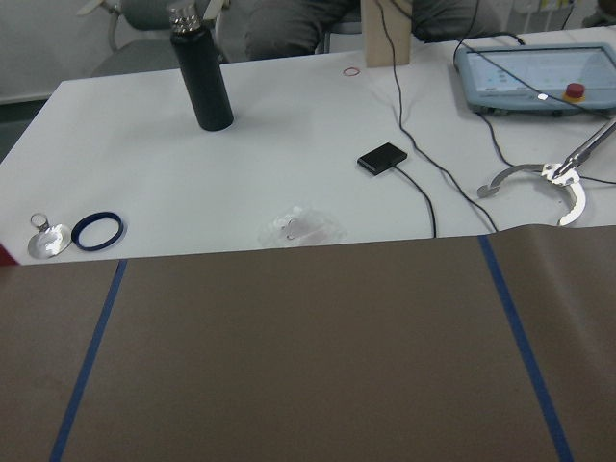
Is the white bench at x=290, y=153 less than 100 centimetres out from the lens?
Yes
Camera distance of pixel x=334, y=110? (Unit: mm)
839
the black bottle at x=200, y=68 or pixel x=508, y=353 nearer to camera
pixel x=508, y=353
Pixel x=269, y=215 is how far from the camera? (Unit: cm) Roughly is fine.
66
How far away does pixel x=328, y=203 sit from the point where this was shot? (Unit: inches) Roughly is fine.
26
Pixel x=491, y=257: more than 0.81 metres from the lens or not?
No
